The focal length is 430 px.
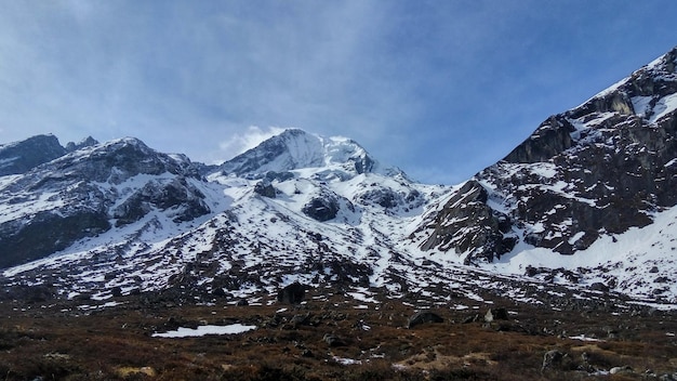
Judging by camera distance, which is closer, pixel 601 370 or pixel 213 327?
pixel 601 370

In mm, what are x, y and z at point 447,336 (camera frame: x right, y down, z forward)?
(10870, 14547, 43188)

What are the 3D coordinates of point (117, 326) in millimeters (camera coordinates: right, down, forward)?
(-28535, 17512, 55719)

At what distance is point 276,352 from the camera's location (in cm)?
3422

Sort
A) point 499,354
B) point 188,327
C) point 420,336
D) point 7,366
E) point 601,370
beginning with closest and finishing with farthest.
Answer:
1. point 7,366
2. point 601,370
3. point 499,354
4. point 420,336
5. point 188,327

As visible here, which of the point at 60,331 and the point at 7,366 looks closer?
the point at 7,366

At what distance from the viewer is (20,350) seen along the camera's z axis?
2634cm

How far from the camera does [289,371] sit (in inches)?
877

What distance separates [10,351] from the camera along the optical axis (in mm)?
25750

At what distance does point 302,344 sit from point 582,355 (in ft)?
72.6

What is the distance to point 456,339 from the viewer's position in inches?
1608

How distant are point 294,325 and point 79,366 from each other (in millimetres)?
29500

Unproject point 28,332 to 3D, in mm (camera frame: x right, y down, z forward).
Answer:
(-23789, 10919, 33156)

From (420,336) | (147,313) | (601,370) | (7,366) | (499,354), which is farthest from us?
(147,313)

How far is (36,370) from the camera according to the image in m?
21.0

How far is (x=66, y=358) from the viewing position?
81.4ft

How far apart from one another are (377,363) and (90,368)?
56.7ft

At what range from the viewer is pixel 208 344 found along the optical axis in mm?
38844

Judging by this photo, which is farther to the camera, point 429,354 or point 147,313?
point 147,313

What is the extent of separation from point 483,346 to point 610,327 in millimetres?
30289

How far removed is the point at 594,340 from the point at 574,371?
1944 centimetres

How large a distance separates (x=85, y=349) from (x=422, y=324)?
3813 centimetres

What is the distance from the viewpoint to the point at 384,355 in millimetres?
35000
